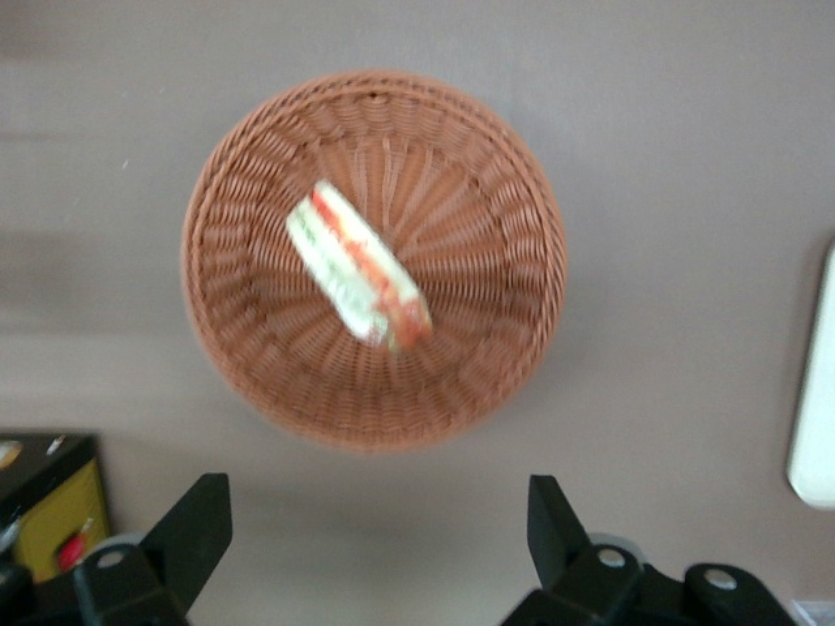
[INFO] the basket width (real) (mm): 287
[INFO] sensor-to-basket distance (mm): 409
